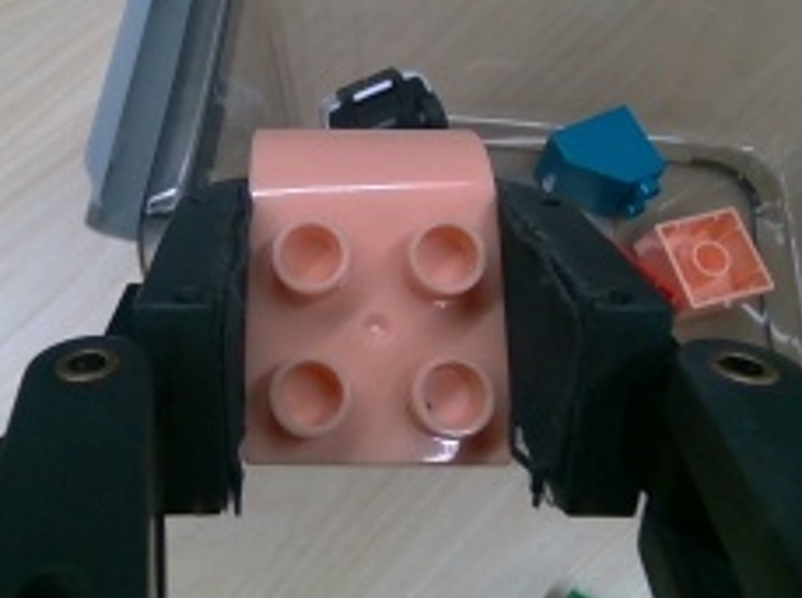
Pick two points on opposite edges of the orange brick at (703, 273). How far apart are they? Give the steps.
Physical size ≈ 3.2 cm
Opposite edges: (685, 218), (714, 304)
Size in pixels = √((714 − 685)² + (304 − 218)²) = 91 px
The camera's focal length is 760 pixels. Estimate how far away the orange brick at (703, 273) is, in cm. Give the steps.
Depth = focal length × physical size ÷ size in pixels = 760 × 3.2 ÷ 91 = 26.7 cm
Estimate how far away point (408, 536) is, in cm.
25.6
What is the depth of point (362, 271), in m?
0.106
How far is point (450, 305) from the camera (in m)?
0.105
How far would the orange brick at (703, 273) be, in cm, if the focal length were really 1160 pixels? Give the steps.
Depth = focal length × physical size ÷ size in pixels = 1160 × 3.2 ÷ 91 = 40.8 cm
